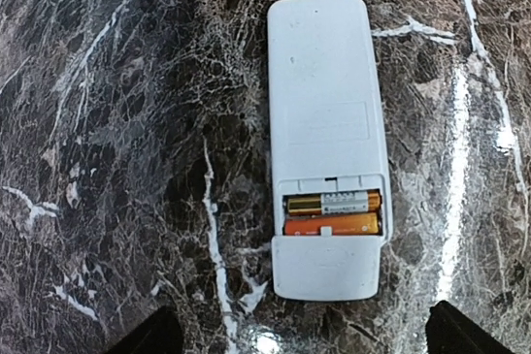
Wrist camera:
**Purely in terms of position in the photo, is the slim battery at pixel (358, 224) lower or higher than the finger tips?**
higher

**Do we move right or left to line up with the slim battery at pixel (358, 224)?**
right

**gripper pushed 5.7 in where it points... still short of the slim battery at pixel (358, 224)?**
no

